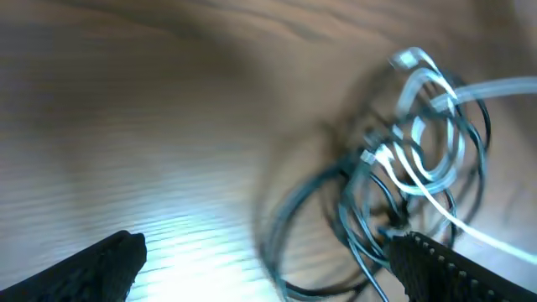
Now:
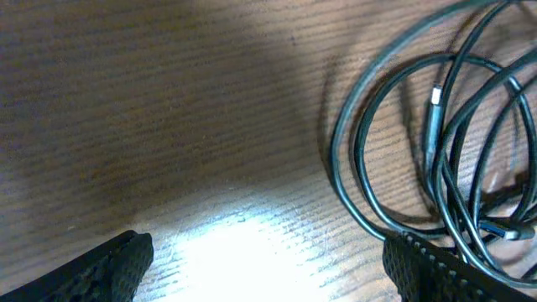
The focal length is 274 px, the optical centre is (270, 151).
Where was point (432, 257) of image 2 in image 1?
on the gripper
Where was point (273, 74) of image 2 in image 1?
[291, 100]
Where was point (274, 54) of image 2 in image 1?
[293, 89]
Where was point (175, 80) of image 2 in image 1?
[237, 95]
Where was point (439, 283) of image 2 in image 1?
on the gripper
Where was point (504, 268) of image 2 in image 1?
hidden
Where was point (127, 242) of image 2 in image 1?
on the gripper
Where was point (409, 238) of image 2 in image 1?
on the gripper
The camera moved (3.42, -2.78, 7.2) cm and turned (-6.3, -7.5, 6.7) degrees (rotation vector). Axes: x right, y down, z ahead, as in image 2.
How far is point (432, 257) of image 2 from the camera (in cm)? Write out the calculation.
In image 1: it moves with the camera, so can't triangulate
Depth ≈ 7.8 cm
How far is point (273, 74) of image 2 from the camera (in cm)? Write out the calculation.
In image 1: (291, 100)
Lens distortion: small
Without the rotation = (291, 100) rotated by (6.3, 7.5, -6.7) degrees = (320, 62)
Shift in x = 320 - 273 = 47 px
Pixels from centre = 320 - 270 = 50 px
Depth = (focal length × move right - pixels from centre × move ahead) / shift = (274 × 3.42 - 50 × 7.2) / 47 = (937.08 - 360) / 47 = 577.08 / 47 = 12.3 cm
